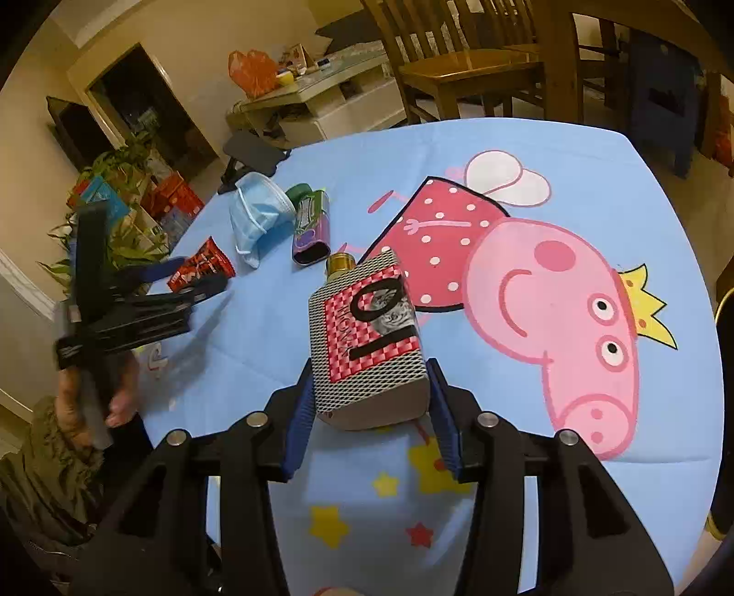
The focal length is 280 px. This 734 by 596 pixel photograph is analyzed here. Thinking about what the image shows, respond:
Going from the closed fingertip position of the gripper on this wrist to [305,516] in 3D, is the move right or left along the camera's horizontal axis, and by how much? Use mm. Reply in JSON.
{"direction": "left", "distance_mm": 36}

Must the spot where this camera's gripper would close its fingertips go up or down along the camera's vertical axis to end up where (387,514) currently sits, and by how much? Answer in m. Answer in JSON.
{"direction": "down", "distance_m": 0.066}

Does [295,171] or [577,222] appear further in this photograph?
[295,171]

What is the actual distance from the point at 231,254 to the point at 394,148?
22.1 centimetres

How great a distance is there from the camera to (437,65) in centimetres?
62.5

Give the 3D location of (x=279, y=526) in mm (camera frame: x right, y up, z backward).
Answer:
(-51, -130, -112)

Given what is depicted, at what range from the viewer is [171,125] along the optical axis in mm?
2257

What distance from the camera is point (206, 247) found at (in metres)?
0.246

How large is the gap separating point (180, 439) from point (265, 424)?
28mm

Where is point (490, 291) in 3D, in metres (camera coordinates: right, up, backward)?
(0.071, 0.002, -0.156)

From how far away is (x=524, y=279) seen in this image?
153mm

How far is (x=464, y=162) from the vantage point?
0.754ft

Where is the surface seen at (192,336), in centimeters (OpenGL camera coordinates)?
(-17.7, -4.1, -23.9)

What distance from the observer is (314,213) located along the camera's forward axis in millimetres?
237

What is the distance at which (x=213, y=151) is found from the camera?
8.679 feet

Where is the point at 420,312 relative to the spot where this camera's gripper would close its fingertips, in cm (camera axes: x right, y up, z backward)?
(2.9, 2.6, -3.5)

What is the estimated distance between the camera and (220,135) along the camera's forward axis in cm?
251.8

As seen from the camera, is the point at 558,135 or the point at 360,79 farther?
the point at 360,79

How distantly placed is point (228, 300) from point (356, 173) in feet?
0.612

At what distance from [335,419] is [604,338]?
14.7cm

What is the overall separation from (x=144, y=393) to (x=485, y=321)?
338mm

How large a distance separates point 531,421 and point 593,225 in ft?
0.485

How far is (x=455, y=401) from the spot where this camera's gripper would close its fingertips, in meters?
0.052

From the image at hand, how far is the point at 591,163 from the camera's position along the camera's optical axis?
183 millimetres

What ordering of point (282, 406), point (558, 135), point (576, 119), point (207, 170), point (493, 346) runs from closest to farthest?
point (282, 406) → point (493, 346) → point (558, 135) → point (576, 119) → point (207, 170)

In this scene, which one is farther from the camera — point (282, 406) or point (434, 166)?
point (434, 166)

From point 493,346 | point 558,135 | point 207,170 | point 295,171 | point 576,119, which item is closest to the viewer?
point 493,346
